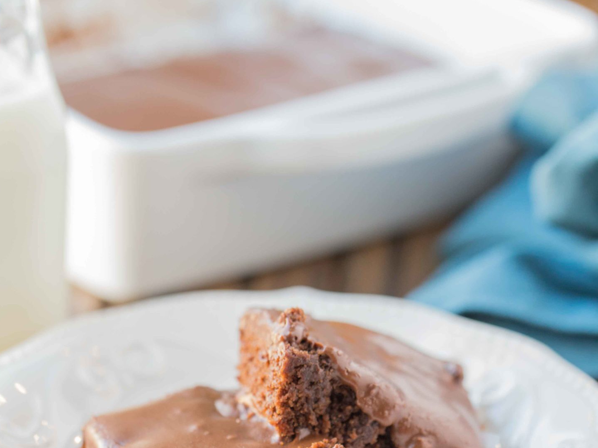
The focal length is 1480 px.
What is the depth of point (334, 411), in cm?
46.4
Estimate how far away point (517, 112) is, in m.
0.621
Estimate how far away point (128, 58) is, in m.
0.674
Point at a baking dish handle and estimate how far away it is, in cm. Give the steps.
Position in the image: (360, 136)
Edge pixels: (189, 166), (511, 107)
Size in pixels = √((511 − 189)² + (166 − 107)²) = 327 px
Real size ≈ 12.7 cm
Distance = focal length × real size ÷ size in pixels = 1480 × 12.7 ÷ 327 = 57.5 cm
